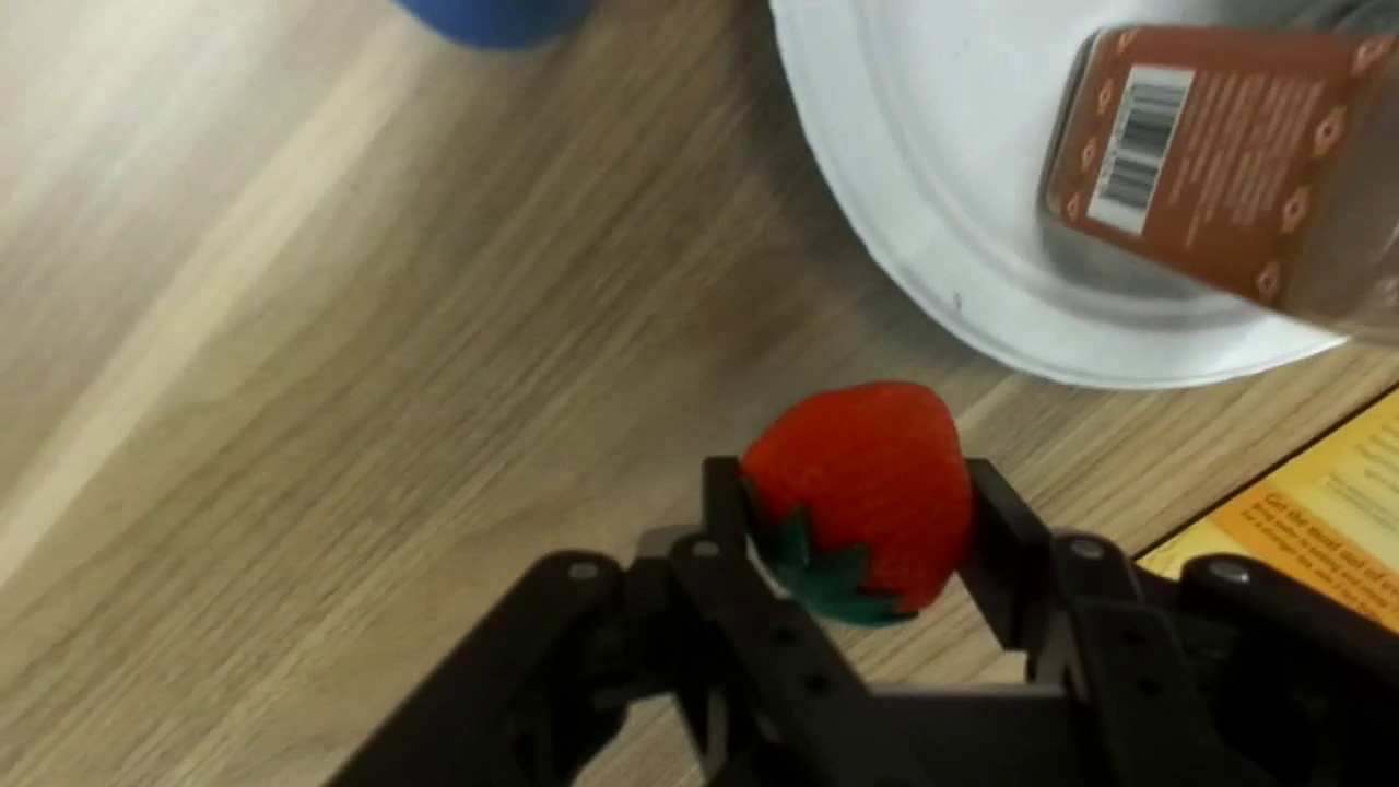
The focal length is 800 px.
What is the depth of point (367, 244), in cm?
17.3
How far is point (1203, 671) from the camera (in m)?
0.11
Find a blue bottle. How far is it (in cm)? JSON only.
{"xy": [483, 31], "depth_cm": 9.6}
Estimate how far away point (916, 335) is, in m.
0.21
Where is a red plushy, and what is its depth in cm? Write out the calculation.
Location: (857, 455)
Endpoints: (786, 412), (969, 542)
Apparent size = √((969 − 786)² + (542 − 412)²) = 224 px
Actual size ≈ 4.0 cm
Depth = focal length × actual size / apparent size = 800 × 4.0 / 224 = 14.3 cm
